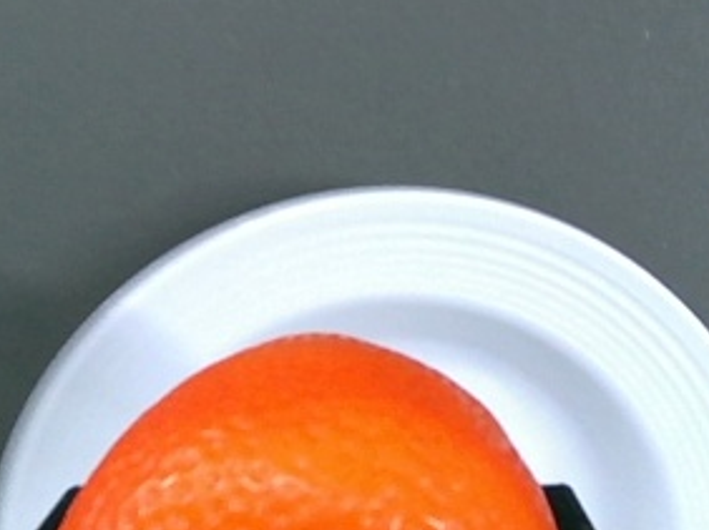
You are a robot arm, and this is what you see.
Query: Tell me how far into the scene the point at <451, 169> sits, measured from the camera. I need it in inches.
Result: 11.5 inches from the camera.
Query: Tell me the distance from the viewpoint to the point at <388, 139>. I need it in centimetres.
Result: I'd estimate 29.0 centimetres.
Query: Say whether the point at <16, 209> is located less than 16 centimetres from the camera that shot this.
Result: nope
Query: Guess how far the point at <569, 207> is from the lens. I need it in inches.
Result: 11.5 inches.
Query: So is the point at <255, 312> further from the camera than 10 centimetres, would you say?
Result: yep
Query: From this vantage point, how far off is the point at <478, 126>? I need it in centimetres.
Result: The point at <478, 126> sits about 28.9 centimetres away.
